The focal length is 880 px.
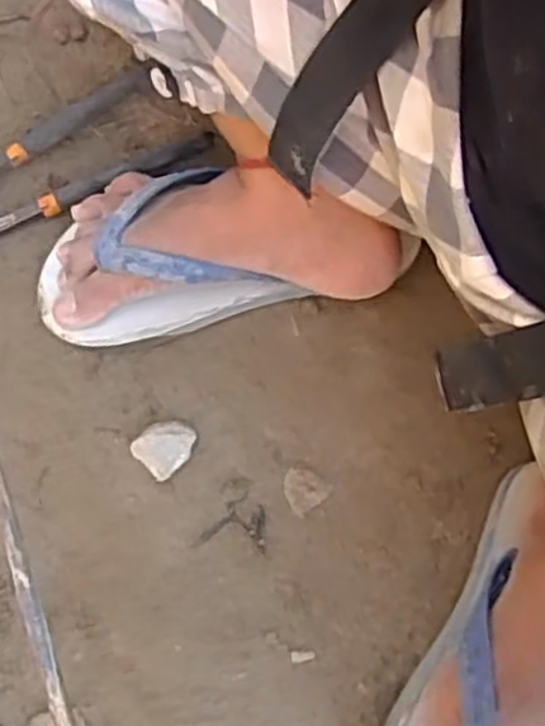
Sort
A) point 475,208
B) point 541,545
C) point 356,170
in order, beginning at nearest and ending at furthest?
point 475,208 → point 356,170 → point 541,545

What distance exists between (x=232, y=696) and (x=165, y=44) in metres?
0.36

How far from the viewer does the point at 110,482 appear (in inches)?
21.58

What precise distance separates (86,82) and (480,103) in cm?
37.5

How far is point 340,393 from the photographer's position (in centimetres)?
57.1

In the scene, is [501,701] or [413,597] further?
[413,597]

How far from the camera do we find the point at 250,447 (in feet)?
1.83

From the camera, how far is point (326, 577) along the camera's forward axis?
1.778ft

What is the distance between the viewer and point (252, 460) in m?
0.56

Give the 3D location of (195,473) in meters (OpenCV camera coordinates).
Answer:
(-0.048, 0.068, 0.549)

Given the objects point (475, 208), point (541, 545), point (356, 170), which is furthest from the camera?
point (541, 545)

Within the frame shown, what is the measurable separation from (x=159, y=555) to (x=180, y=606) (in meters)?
0.03

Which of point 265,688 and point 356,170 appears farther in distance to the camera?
point 265,688

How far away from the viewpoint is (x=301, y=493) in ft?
1.81

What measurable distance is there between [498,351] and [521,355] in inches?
0.50

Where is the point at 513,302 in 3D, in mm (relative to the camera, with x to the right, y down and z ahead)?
(96, -25, 359)

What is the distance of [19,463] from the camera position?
0.55 metres

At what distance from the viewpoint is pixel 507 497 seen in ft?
1.80

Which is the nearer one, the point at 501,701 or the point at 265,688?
the point at 501,701

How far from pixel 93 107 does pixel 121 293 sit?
0.15m

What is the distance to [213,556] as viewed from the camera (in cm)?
53.6

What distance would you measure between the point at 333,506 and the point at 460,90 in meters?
0.29

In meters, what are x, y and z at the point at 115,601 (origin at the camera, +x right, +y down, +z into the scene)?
(-0.093, 0.141, 0.529)
